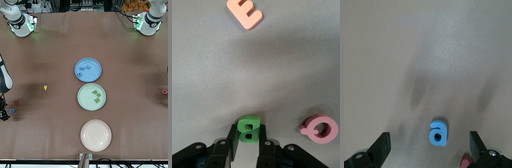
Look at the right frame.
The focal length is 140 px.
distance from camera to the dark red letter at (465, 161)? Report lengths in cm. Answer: 17.7 cm
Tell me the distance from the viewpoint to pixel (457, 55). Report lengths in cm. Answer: 17.5 cm
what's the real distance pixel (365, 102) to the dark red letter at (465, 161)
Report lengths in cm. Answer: 16.1 cm
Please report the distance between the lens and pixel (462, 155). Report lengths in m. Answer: 0.185 m
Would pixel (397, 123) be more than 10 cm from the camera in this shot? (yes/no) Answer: yes
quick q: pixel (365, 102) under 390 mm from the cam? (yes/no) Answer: yes
